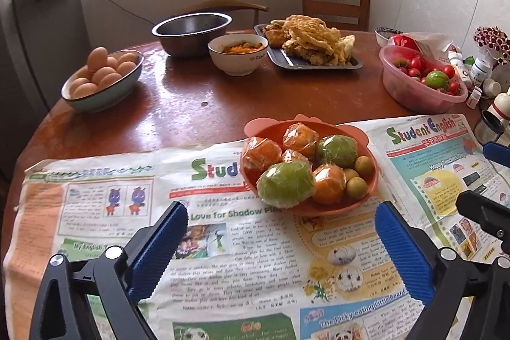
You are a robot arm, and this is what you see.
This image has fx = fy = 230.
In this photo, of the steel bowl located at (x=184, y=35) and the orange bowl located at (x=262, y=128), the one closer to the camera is the orange bowl.
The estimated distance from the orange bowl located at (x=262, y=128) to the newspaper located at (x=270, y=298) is 0.194 meters.
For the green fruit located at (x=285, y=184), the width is 0.050 meters.
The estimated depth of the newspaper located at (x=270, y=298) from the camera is 0.173 meters.
